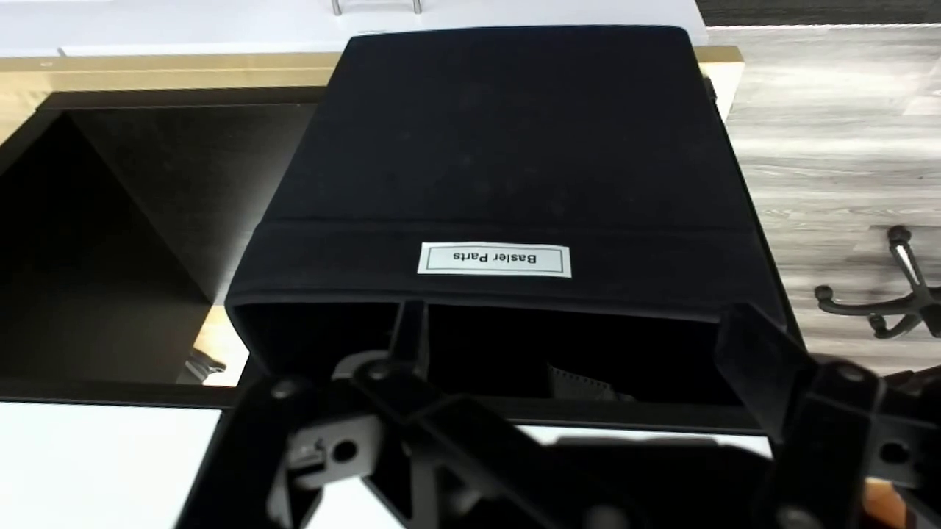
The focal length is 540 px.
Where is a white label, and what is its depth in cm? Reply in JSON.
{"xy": [449, 258], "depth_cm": 31.9}
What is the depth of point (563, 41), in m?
0.501
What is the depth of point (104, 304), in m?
0.679
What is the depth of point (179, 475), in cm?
34.0
